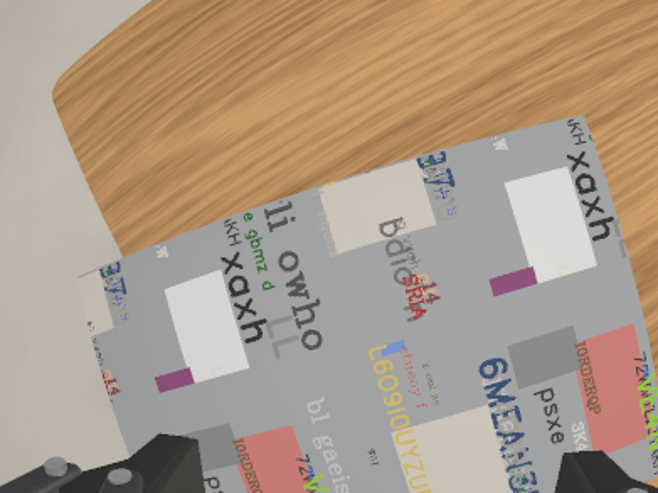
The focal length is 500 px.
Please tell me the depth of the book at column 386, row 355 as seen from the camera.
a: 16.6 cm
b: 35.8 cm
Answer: a: 16.6 cm
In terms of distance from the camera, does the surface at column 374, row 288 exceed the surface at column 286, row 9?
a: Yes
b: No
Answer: b: No
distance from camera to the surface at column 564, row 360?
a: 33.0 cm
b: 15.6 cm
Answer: b: 15.6 cm
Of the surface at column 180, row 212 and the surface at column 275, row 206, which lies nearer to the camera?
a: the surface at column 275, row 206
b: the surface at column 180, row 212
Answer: a: the surface at column 275, row 206
